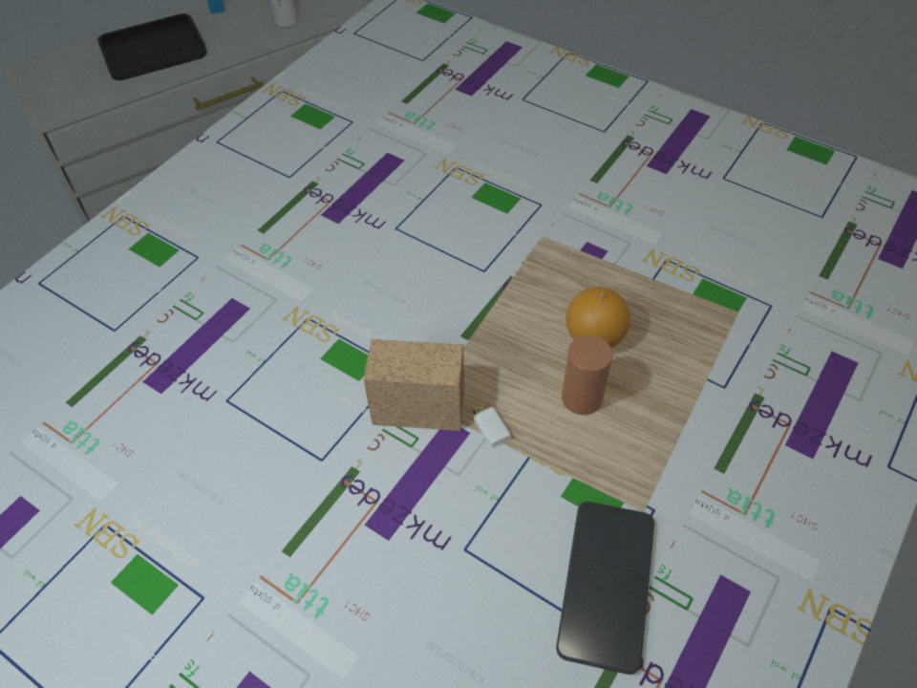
Input: The phone at (607, 589) from the plug at (491, 425), distance? A rough figure will do.
Output: 8 inches
Input: how far the surface at (393, 170) from the box at (415, 384)
A rough figure will do.
Output: 17 inches
Input: Estimate depth: the cylinder at (586, 375). A rough figure will do.
Output: 33 inches
Input: Compute the norm of the vector from the surface at (346, 555) to the cylinder at (586, 375). A rough figure will do.
Output: 12 inches
Input: Tell me the distance between the camera and the plug at (491, 425). A rough figure will do.
Output: 35 inches
Input: distance from camera to the surface at (393, 170)? A rough figure will do.
Output: 45 inches
Input: Can you tell how far the phone at (607, 589) is from the camera? A rough figure will do.
Output: 31 inches
Input: Give me the range from the camera to the surface at (24, 221). A rough figure will do.
Output: 86 inches
